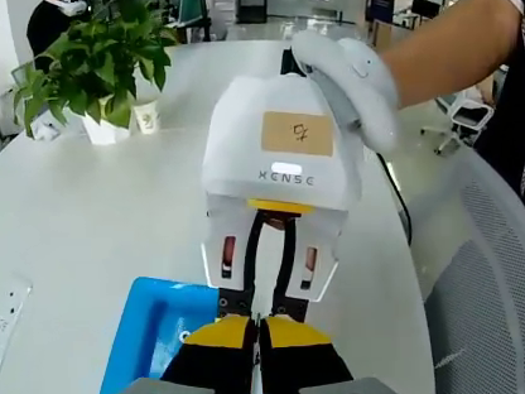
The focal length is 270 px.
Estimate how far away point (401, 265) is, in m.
0.325
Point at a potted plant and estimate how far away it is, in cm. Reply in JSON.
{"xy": [88, 78], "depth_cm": 42.9}
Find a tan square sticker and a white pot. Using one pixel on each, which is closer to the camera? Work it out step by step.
Tan square sticker: at (295, 133), depth ≈ 9.2 cm
White pot: at (102, 133), depth ≈ 55.2 cm
Depths: 9.2 < 55.2
Closer to the camera: tan square sticker
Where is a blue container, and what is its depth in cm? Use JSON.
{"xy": [164, 310], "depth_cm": 28.8}
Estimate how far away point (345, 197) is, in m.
0.095
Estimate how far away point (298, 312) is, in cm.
15.5
